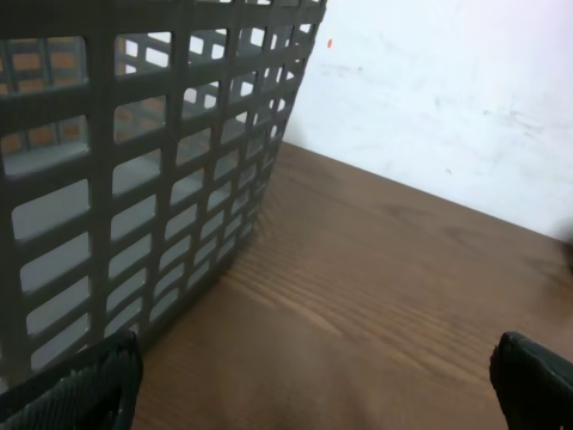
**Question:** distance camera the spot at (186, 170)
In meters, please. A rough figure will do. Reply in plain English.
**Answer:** The spot at (186, 170) sits 0.19 m from the camera.

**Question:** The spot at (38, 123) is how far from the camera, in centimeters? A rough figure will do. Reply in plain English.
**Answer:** Looking through the camera, the spot at (38, 123) is about 11 cm away.

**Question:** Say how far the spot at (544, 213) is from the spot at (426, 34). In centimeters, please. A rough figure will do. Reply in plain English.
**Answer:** The segment joining the spot at (544, 213) and the spot at (426, 34) has a length of 31 cm.

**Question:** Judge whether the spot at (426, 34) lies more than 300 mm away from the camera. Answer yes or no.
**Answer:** yes

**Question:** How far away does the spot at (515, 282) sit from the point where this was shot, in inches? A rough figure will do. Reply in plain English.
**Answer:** From the lens, the spot at (515, 282) is about 17 in away.

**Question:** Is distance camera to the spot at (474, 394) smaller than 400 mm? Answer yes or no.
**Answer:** yes

